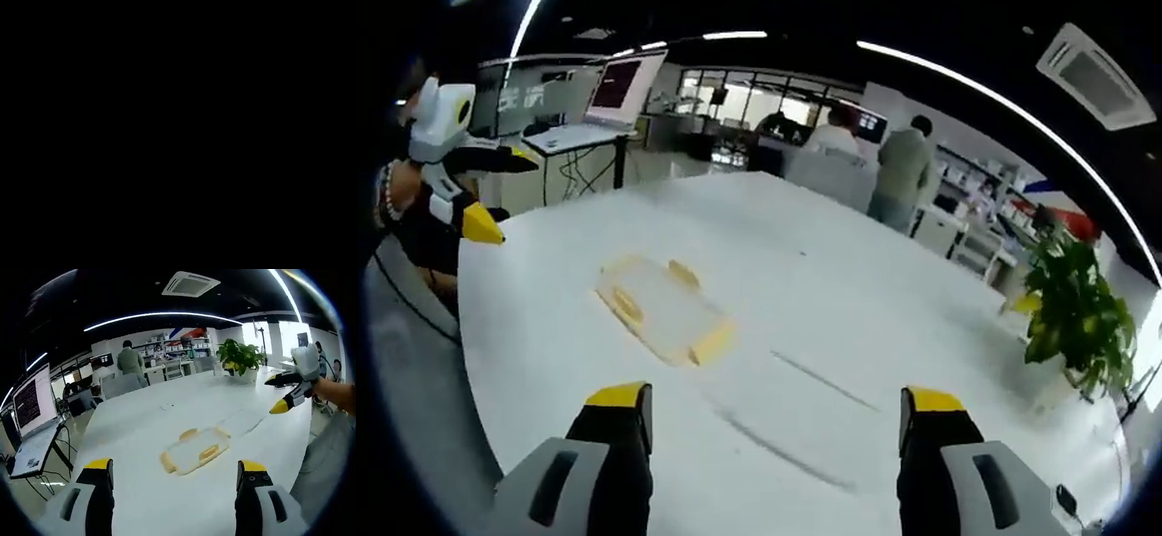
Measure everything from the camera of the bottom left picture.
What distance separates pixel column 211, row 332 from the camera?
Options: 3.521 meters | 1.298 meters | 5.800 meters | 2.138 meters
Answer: 5.800 meters
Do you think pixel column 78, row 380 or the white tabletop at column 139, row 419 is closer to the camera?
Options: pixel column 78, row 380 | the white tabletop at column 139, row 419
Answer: the white tabletop at column 139, row 419
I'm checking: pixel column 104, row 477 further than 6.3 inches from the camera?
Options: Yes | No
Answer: No
